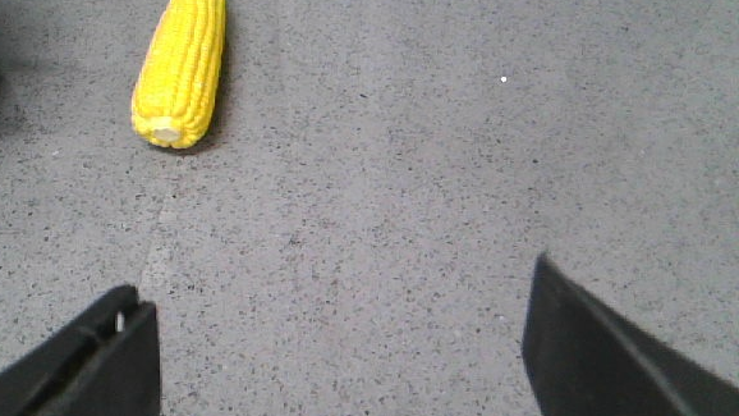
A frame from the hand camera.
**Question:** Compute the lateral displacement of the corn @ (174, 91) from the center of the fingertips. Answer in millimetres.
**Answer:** 99 mm to the left to line up with the corn @ (174, 91).

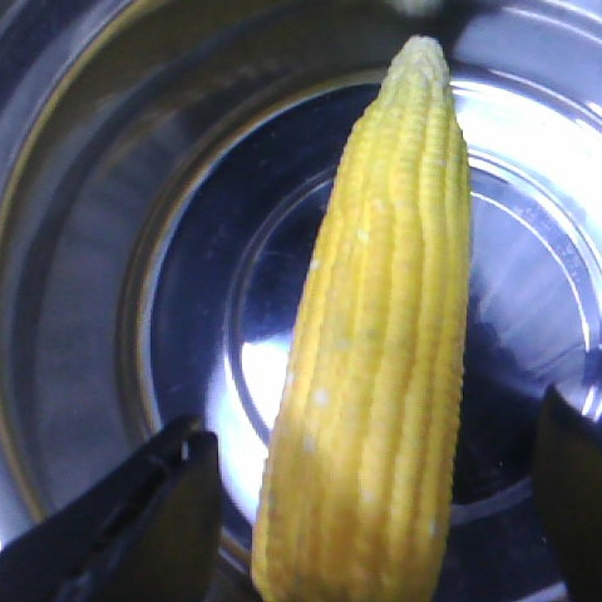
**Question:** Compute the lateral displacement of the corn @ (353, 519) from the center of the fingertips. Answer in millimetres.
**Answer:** 4 mm to the left to line up with the corn @ (353, 519).

